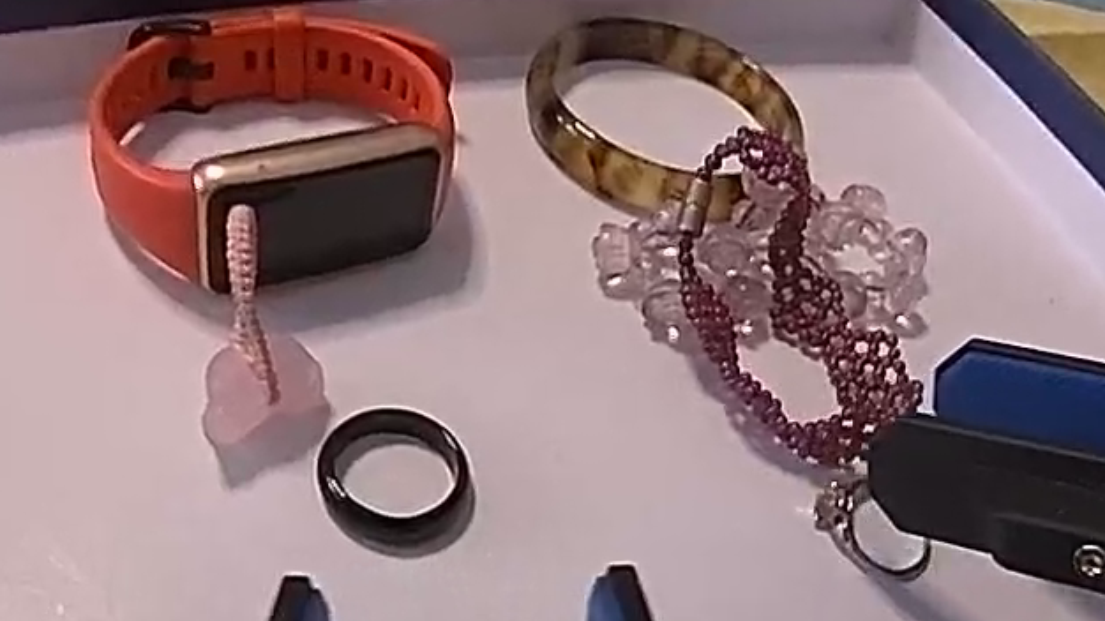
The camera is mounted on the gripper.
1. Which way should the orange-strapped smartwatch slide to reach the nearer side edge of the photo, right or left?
left
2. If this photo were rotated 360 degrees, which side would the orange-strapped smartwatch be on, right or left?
left
